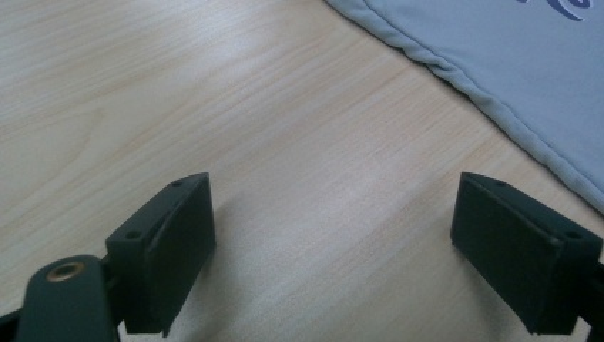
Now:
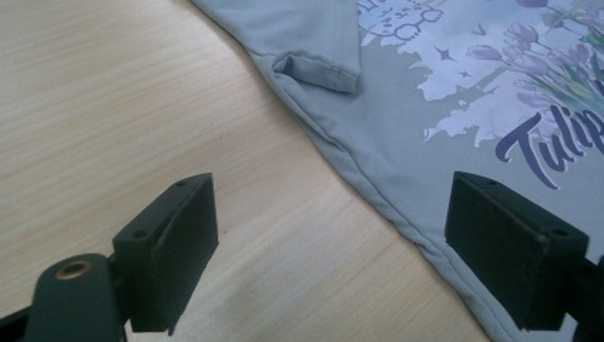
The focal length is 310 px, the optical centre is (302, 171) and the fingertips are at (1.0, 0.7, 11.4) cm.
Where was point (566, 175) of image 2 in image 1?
[590, 11]
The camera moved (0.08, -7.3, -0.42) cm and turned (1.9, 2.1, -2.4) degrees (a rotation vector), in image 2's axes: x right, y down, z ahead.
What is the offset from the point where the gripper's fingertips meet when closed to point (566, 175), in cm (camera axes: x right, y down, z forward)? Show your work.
Same point in image 1: (590, 11)
Lens distortion: small
Corrected for the turn = (590, 11) rotated by (-1.9, -2.1, 2.4) degrees = (571, 40)
Shift in y = 40 - 175 = -135 px
Pixels from centre = 40 - 171 = -131 px
Depth = (focal length * move down - pixels from centre * move ahead) / shift = (310 * (-7.3) - (-131) * (-0.42)) / (-135) = (-2263 - 55.02) / (-135) = -2318.02 / (-135) = 17.2 cm
Right of the camera ~ 14.8 cm
Down from the camera ~ 0.3 cm
From the fingertips = (right, down, depth) - fingertips = (14.8, 0.3, 17.2) - (1.0, 0.7, 11.4) = (13.8, -0.4, 5.8) cm
Between the fingers? no
